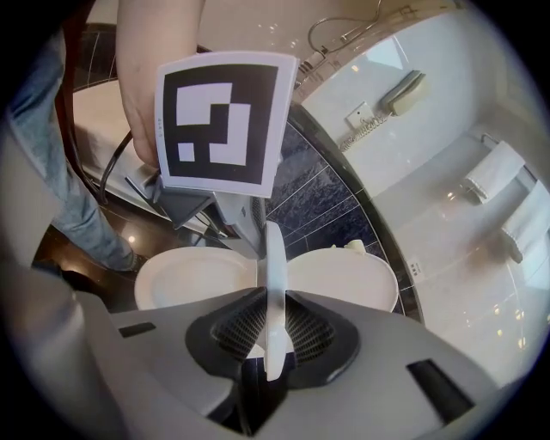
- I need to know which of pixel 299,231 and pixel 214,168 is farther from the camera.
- pixel 299,231
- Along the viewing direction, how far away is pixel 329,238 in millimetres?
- roughly 726 mm
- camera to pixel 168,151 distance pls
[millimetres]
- roughly 64 mm
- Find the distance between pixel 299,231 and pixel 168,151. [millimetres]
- roughly 804 mm
